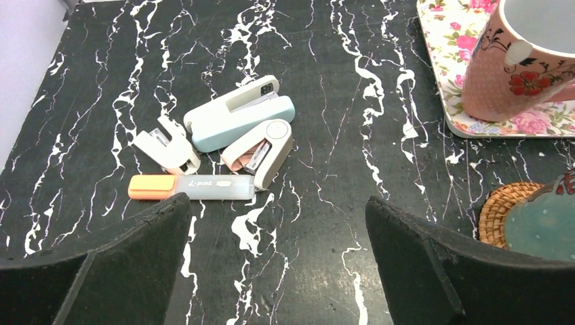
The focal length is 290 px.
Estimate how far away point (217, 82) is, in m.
0.34
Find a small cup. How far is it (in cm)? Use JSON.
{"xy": [520, 74], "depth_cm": 22.0}
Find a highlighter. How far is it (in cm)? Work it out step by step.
Position in the image: (150, 186)
Opposite edges: (128, 187), (254, 187)
Apparent size = 254 − 128 = 126 px
Actual size ≈ 11.5 cm
Distance = focal length × actual size / apparent size = 290 × 11.5 / 126 = 26.5 cm
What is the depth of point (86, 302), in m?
0.07
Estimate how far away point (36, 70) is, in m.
0.39
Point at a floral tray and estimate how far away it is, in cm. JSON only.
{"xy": [453, 18], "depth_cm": 36.2}
